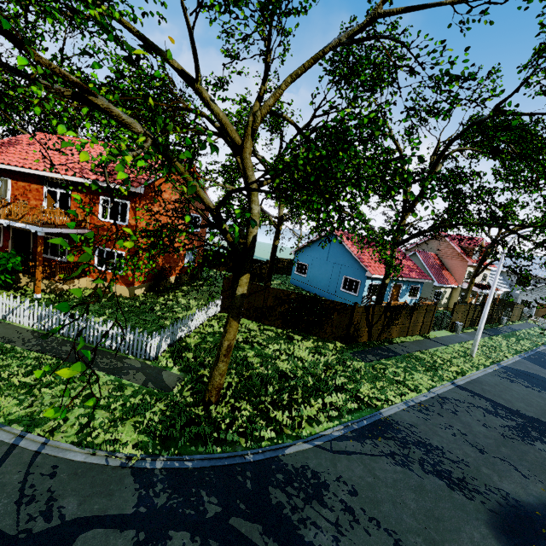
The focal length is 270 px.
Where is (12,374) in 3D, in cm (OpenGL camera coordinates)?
(-823, -322, -862)

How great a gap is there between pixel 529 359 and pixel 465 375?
10162 millimetres

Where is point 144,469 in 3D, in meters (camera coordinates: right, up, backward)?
(-3.03, -4.64, -6.45)

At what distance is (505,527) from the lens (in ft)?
21.8

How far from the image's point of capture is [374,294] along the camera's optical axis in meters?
24.8

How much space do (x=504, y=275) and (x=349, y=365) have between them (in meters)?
47.6

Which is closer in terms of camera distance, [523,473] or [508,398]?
[523,473]

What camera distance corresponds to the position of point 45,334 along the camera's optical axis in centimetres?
283

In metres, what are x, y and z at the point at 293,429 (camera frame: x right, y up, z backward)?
(0.67, -4.99, -8.70)

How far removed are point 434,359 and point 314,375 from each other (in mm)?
9432

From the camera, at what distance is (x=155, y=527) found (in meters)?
5.29

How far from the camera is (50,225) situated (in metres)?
15.2

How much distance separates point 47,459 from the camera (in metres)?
6.25

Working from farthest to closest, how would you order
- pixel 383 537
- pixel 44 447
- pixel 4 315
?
1. pixel 4 315
2. pixel 44 447
3. pixel 383 537

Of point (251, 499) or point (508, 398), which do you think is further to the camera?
point (508, 398)

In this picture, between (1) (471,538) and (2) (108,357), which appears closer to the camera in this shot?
(1) (471,538)

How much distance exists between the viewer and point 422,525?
20.7 ft

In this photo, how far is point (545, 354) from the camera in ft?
75.8

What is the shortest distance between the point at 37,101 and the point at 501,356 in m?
27.8

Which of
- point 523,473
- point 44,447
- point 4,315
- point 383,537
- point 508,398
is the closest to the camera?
point 383,537

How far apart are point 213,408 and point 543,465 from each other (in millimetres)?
11187

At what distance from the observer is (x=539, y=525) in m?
6.87

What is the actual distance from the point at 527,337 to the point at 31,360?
39249mm
